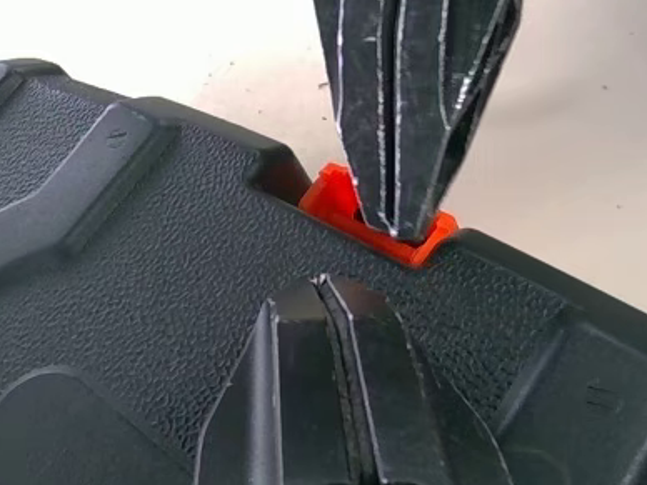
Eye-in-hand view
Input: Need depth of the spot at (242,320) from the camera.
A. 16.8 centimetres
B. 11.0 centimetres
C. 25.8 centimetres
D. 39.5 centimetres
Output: B
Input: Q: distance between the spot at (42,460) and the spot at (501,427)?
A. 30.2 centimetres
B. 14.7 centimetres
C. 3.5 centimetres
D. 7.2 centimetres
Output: D
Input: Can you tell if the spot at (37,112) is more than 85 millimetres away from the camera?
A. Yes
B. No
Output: A
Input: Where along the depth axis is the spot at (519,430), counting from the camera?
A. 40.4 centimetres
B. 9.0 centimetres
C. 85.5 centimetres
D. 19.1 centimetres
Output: B
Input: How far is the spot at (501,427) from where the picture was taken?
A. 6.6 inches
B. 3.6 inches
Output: B
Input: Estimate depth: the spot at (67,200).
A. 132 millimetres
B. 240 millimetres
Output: A
